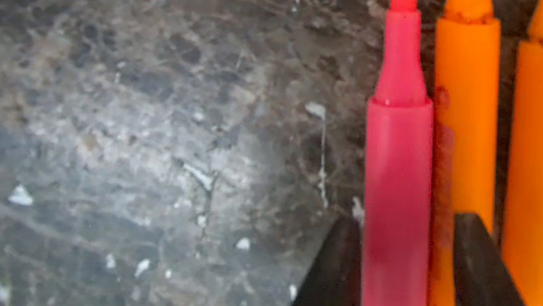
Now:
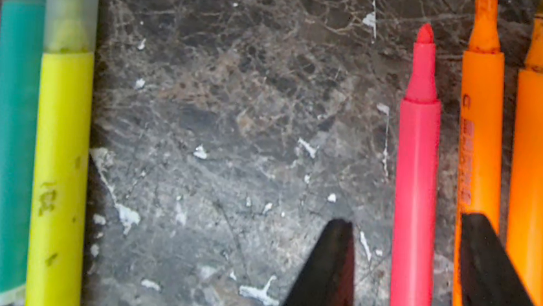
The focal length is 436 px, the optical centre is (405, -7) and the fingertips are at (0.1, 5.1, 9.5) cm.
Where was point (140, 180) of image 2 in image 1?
out of view
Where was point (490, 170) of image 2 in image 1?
[480, 194]
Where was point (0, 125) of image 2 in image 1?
out of view
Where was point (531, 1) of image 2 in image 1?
out of view
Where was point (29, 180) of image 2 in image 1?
out of view
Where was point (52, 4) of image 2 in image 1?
out of view
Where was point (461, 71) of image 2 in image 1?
[434, 49]
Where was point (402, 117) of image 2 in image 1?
[368, 128]
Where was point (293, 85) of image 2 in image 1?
[167, 83]
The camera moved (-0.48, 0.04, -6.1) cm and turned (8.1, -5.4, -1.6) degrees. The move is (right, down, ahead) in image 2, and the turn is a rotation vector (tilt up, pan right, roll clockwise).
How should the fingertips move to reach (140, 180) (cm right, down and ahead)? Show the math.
Match in image 1: out of view, so can't triangulate
Estimated depth ≈ 16.3 cm
Right of the camera ≈ -10.0 cm
Down from the camera ≈ 6.5 cm
Offset = (right, down, depth) - fingertips = (-10.0, 6.5, 16.3) - (0.1, 5.1, 9.5) = (-10.1, 1.4, 6.8) cm
Between the fingers? no
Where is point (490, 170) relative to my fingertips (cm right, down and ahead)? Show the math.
Match in image 1: (480, 194)
Lens distortion: small
Corrected for the turn = (480, 194) rotated by (-8.1, 5.4, 1.6) degrees = (524, 283)
Disparity in y = 283 - 170 = 113 px
Pixels from centre = 283 - (-7) = 290 px
Depth = (focal length × move down - pixels from centre × move ahead) / disparity = (436 × 0.04 - 290 × (-6.1)) / 113 = (17.44 - (-1769)) / 113 = 1786.44 / 113 = 15.8 cm
Right of the camera ≈ 3.1 cm
Down from the camera ≈ 6.0 cm
Offset = (right, down, depth) - fingertips = (3.1, 6.0, 15.8) - (0.1, 5.1, 9.5) = (3.0, 0.9, 6.3) cm
Between the fingers? no
